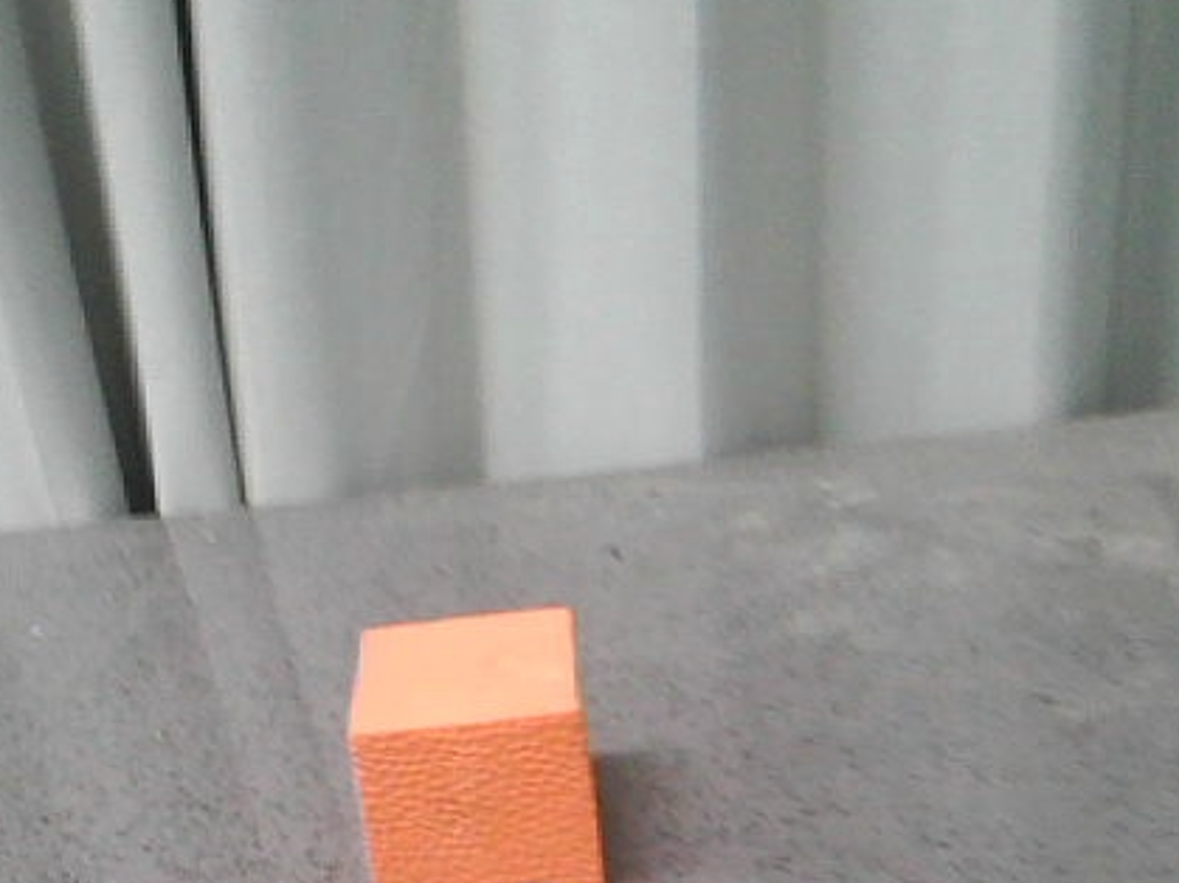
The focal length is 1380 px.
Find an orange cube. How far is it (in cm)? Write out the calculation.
Location: (471, 712)
Edge pixels: (358, 782), (590, 753)
Apparent size = √((590 − 358)² + (782 − 753)²) = 234 px
True size ≈ 5.8 cm
Distance = focal length × true size / apparent size = 1380 × 5.8 / 234 = 34.2 cm
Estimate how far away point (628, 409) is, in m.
0.678
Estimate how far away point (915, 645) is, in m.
0.472
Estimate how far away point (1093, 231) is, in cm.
63.8
